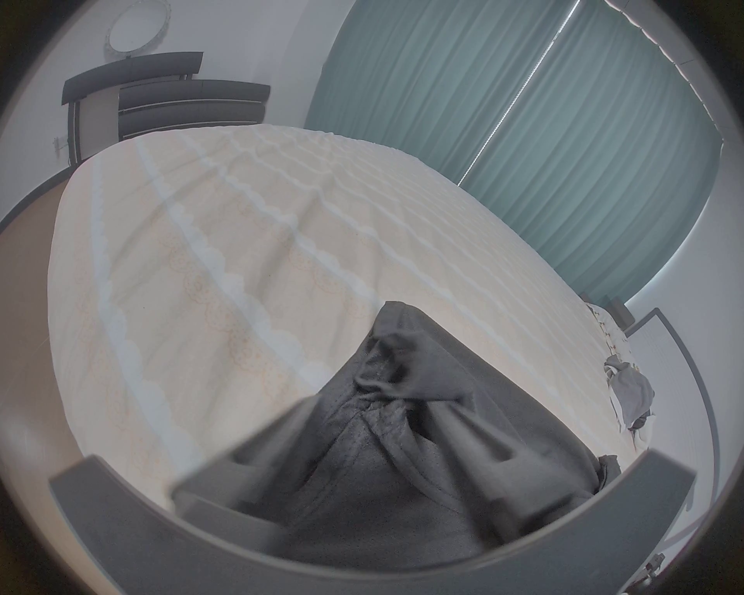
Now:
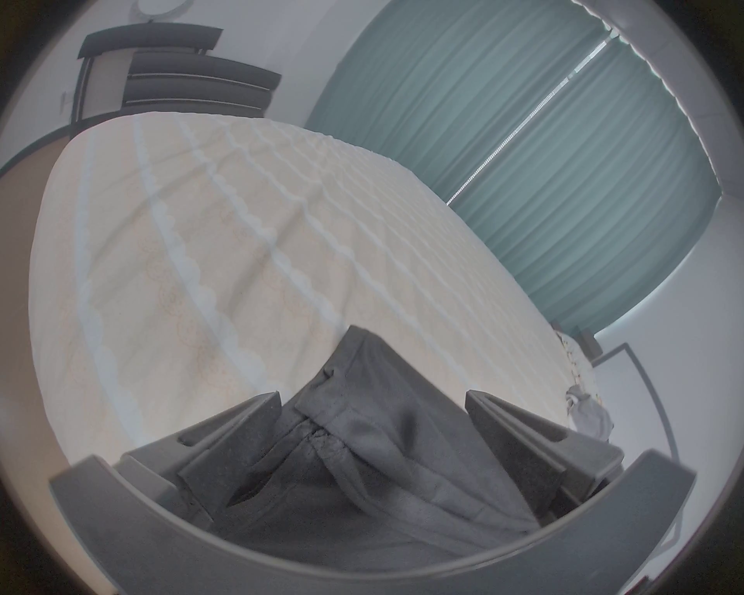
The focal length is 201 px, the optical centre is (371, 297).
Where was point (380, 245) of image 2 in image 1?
[401, 224]
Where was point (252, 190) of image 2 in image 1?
[265, 184]
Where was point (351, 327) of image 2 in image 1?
[387, 301]
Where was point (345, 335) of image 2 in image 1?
[382, 309]
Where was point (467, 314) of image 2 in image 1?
[498, 286]
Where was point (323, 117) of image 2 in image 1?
[320, 118]
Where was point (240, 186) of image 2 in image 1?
[253, 182]
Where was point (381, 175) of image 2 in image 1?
[388, 162]
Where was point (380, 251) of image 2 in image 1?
[402, 229]
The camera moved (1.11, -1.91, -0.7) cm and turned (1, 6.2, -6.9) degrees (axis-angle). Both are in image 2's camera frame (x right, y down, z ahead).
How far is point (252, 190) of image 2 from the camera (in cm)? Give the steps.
Match in image 1: (265, 184)
Lens distortion: too large to triangulate
Depth: about 20.0 cm
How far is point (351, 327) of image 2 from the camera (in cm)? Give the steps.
Match in image 1: (387, 301)
Lens distortion: small
Corrected for the turn = (387, 301) rotated by (-1, -6.2, 6.9) degrees = (364, 305)
Shift in y = 305 - 327 = -22 px
Pixels from centre = 305 - 297 = 8 px
Depth = (focal length * move down - pixels from centre * move ahead) / shift = (201 * (-1.91) - 8 * (-0.7)) / (-22) = (-383.91 - (-5.6)) / (-22) = -378.31 / (-22) = 17.2 cm
